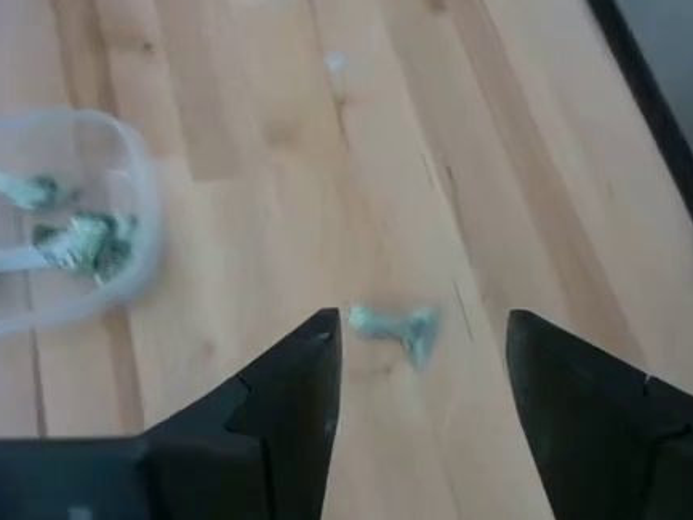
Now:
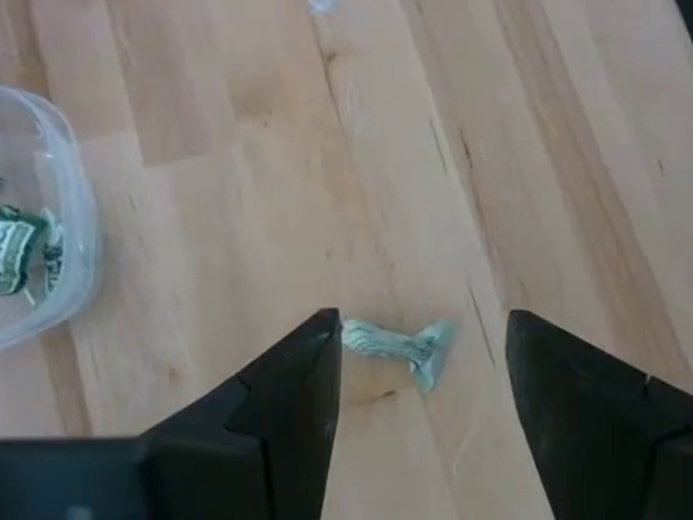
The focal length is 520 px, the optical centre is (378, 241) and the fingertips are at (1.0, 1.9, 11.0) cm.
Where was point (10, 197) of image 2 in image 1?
[85, 204]
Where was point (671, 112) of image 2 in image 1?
[617, 148]
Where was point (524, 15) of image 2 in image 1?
[496, 72]
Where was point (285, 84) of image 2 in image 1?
[305, 122]
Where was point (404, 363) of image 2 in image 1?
[399, 342]
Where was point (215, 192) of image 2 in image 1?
[248, 204]
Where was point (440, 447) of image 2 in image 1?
[431, 416]
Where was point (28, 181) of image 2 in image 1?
[98, 193]
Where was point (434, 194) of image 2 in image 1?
[424, 208]
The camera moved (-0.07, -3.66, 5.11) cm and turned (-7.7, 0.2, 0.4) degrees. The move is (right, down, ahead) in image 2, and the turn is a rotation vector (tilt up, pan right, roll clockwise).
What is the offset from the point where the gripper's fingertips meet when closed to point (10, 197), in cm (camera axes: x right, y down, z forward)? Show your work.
In image 1: (85, 204)
Lens distortion: small
Without the rotation = (85, 204) rotated by (7.7, -0.2, -0.4) degrees = (77, 135)
Shift in x = 77 − 10 = 67 px
Pixels from centre = 77 − 378 = -301 px
Depth = (focal length × move right − pixels from centre × move ahead) / shift = (520 × (-0.07) − (-301) × 5.11) / 67 = (-36.4 − (-1538.11)) / 67 = 1501.71 / 67 = 22.4 cm
Right of the camera ≈ -16.1 cm
Down from the camera ≈ -1.9 cm
Offset = (right, down, depth) − fingertips = (-16.1, -1.9, 22.4) − (1.0, 1.9, 11.0) = (-17.1, -3.8, 11.4) cm
Would closing now pinch that exact spot? no
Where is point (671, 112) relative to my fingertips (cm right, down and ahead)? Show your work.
In image 1: (617, 148)
Lens distortion: small
Without the rotation = (617, 148) rotated by (7.7, -0.2, -0.4) degrees = (622, 72)
Shift in x = 622 − 671 = -49 px
Pixels from centre = 622 − 378 = 244 px
Depth = (focal length × move right − pixels from centre × move ahead) / shift = (520 × (-0.07) − 244 × 5.11) / (-49) = (-36.4 − 1246.84) / (-49) = -1283.24 / (-49) = 26.2 cm
Right of the camera = (x − centre x) × depth / focal length = (671 − 378) × 26.2 / 520 = 14.8 cm
Down from the camera = (y − centre y) × depth / focal length = (112 − 241) × 26.2 / 520 = -6.5 cm
Offset = (right, down, depth) − fingertips = (14.8, -6.5, 26.2) − (1.0, 1.9, 11.0) = (13.8, -8.4, 15.2) cm
Would closing now pinch that exact spot? no
